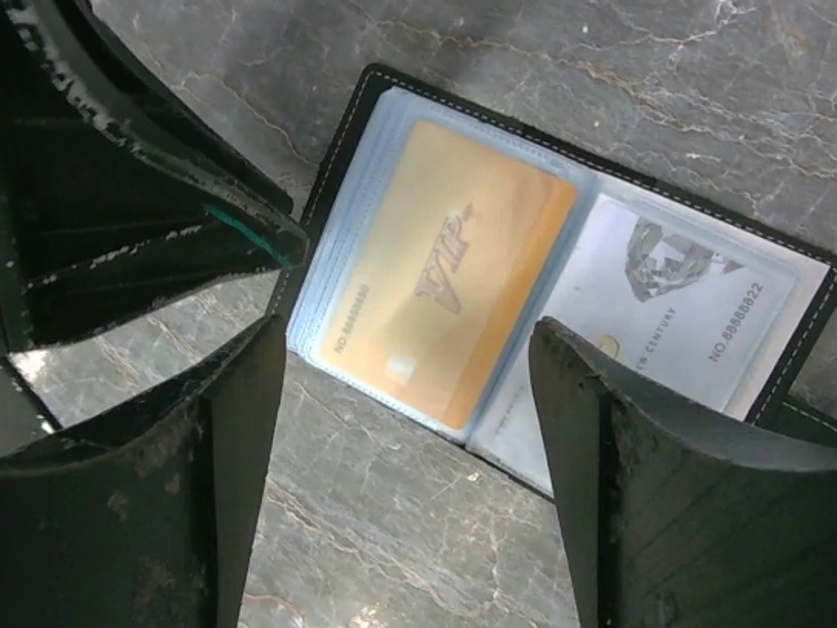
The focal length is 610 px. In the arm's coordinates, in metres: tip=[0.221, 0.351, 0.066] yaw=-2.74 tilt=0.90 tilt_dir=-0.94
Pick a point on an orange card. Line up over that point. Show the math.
Orange card: at (447, 275)
Spot straight below the gripper: (444, 313)
Error right in the picture ≈ 0.002 m
Error up in the picture ≈ 0.012 m
Picture right, in the arm's axes = (cos(yaw), sin(yaw)) = (cos(-2.74), sin(-2.74)) = (-0.920, -0.391)
Picture up, in the arm's axes = (-sin(yaw), cos(yaw)) = (0.391, -0.920)
Move = error right · picture right + error up · picture up = 0.002 · (-0.920, -0.391) + 0.012 · (0.391, -0.920) = (0.003, -0.012) m
Target = tip + move = (0.221, 0.351) + (0.003, -0.012) = (0.224, 0.339) m
Length of the move = √(0.003² + (-0.012)²) = 0.012 m
Lined up to begin with (within 0.02 m)? 0.012 < 0.02, so yes
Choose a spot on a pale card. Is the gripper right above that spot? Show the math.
Pale card: at (679, 295)
Spot straight below the gripper: (444, 313)
Error right in the picture ≈ 0.070 m
Error up in the picture ≈ 0.006 m
Picture right, in the arm's axes = (cos(yaw), sin(yaw)) = (cos(-2.74), sin(-2.74)) = (-0.920, -0.391)
Picture up, in the arm's axes = (-sin(yaw), cos(yaw)) = (0.391, -0.920)
Move = error right · picture right + error up · picture up = 0.070 · (-0.920, -0.391) + 0.006 · (0.391, -0.920) = (-0.062, -0.033) m
Target = tip + move = (0.221, 0.351) + (-0.062, -0.033) = (0.159, 0.318) m
Length of the move = √((-0.062)² + (-0.033)²) = 0.070 m
Lined up (within 0.02 m)? 0.070 ≥ 0.02, so no
